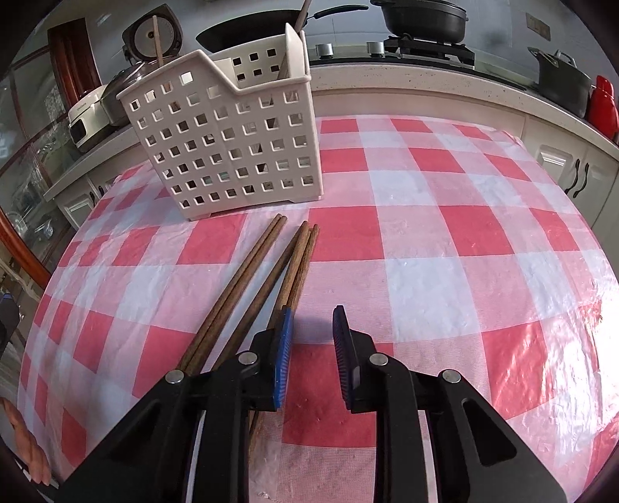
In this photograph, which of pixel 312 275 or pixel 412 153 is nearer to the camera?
pixel 312 275

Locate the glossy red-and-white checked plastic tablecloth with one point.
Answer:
(561, 294)

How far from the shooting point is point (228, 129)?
0.499 feet

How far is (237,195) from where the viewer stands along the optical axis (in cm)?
20.0

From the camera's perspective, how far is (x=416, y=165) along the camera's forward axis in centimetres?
22.9

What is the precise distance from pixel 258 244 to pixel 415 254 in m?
0.12

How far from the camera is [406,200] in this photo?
194 millimetres

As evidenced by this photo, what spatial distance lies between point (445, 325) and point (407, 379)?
0.07 metres

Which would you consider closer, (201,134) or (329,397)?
(329,397)

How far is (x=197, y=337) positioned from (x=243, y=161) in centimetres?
13.4

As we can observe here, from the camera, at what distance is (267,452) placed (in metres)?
0.09

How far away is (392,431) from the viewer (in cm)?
4.9

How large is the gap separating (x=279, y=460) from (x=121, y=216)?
1.206 feet

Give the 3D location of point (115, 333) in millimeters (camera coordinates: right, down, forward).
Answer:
(-168, 67, 146)

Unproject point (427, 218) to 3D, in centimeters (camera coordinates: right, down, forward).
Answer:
(9.5, -3.1, 17.7)

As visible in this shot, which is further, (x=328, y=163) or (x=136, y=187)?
(x=136, y=187)

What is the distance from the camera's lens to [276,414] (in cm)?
10.4

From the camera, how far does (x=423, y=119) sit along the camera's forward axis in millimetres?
324
